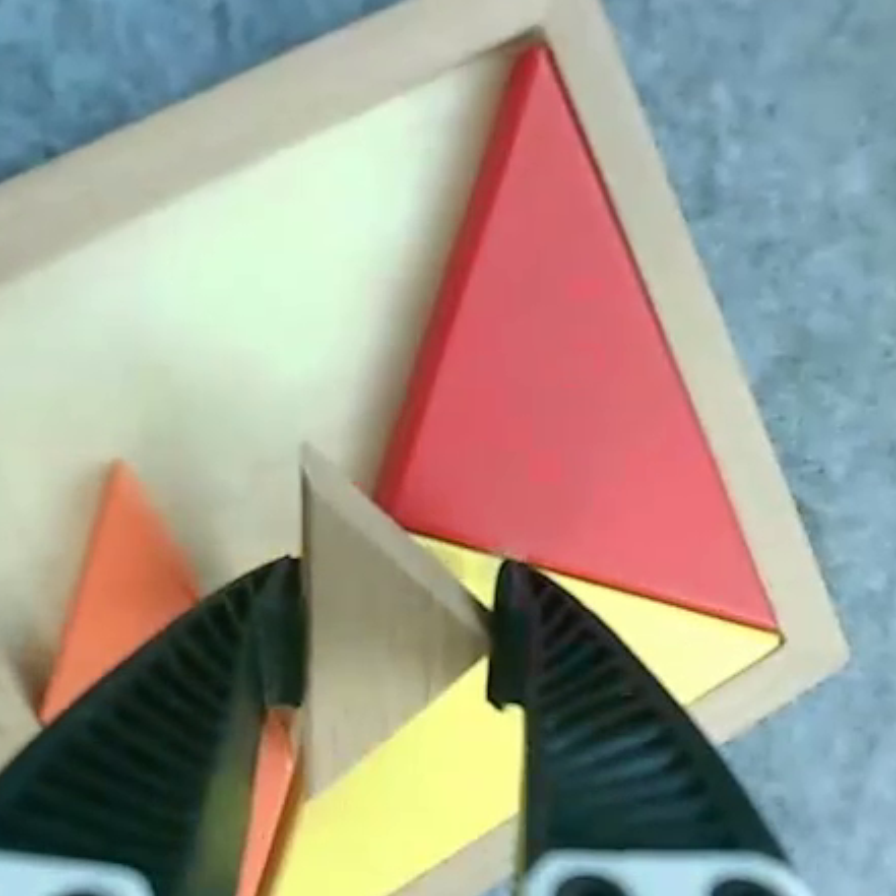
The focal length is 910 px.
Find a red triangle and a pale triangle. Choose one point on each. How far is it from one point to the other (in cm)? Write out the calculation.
Red triangle: pixel (565, 397), depth ≈ 13.1 cm
Pale triangle: pixel (372, 641), depth ≈ 11.2 cm
Gap in the image plane ≈ 4.1 cm
Depth gap = 13.1 - 11.2 = 1.9 cm
Straight-line distance = √(gap in the image plane² + depth gap²) = √(4.1² + 1.9²) = 4.5 cm
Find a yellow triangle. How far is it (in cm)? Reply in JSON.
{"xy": [403, 793], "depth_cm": 13.2}
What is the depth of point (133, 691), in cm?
9.2
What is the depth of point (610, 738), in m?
0.089
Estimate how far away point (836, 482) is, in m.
0.156
